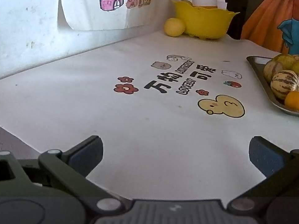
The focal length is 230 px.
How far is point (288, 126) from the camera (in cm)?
26.2
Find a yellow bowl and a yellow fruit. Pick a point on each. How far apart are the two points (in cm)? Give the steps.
Yellow bowl: at (204, 21), depth ≈ 64.3 cm
Yellow fruit: at (174, 27), depth ≈ 63.8 cm
Difference in the image plane ≈ 8.9 cm
Depth difference = 64.3 - 63.8 = 0.5 cm
Straight-line distance = sqrt(difference in the image plane^2 + depth difference^2) = sqrt(8.9^2 + 0.5^2) = 8.9 cm
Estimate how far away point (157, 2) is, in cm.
62.2
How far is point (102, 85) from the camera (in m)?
0.281
